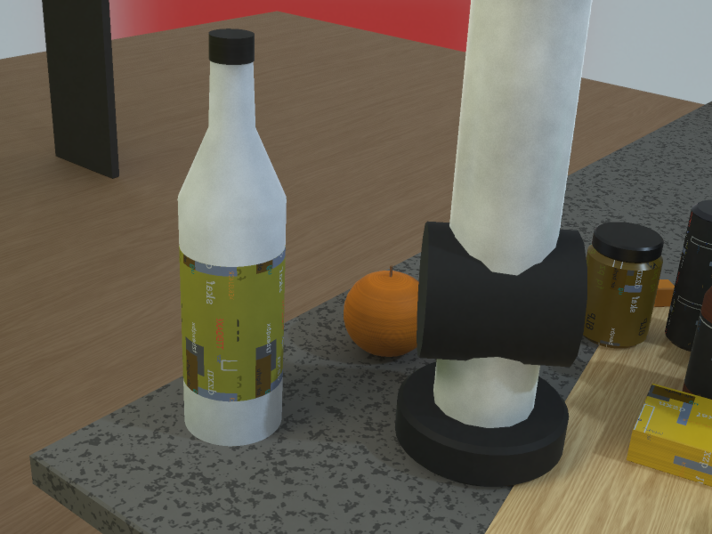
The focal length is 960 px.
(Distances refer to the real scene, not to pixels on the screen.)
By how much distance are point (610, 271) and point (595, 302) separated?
0.114ft

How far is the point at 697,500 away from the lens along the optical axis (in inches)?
27.32

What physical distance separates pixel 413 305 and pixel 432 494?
0.18 meters

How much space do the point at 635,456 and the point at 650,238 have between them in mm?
221

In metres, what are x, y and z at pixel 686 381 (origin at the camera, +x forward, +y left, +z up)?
(0.805, -0.276, -0.096)

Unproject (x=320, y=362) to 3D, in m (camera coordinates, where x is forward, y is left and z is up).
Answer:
(0.840, 0.031, -0.083)

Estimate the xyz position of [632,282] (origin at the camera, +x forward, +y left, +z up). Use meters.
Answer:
(0.852, -0.245, -0.014)

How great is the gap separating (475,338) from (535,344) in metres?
0.04

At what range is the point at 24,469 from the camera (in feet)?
6.85

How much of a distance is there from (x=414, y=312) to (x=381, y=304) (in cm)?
2.9

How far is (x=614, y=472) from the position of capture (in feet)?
2.36

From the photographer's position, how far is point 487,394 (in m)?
0.69

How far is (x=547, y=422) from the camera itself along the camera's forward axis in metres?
0.71

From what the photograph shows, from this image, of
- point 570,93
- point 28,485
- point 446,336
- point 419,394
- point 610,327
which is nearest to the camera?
point 570,93

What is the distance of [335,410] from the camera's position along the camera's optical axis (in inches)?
30.48

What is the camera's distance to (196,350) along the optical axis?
2.288 feet

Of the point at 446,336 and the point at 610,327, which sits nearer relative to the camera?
the point at 446,336

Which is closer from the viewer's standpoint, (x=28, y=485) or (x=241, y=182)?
(x=241, y=182)

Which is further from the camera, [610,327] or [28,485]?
[28,485]

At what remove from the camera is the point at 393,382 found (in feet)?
2.68

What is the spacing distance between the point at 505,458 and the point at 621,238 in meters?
0.27

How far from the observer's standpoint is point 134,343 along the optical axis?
2.59 meters

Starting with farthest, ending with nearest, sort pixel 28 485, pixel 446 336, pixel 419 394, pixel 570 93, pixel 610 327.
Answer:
pixel 28 485
pixel 610 327
pixel 419 394
pixel 446 336
pixel 570 93
